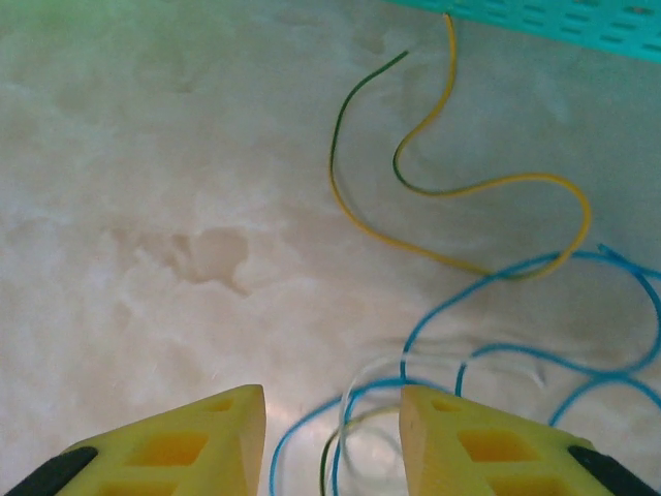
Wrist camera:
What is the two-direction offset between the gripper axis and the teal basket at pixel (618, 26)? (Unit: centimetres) Right: 7.1 cm, then up: 7.9 cm
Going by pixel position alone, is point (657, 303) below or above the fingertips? Above
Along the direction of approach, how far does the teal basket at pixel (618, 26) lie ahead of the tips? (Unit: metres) 0.046 m
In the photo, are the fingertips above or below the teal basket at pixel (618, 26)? Below
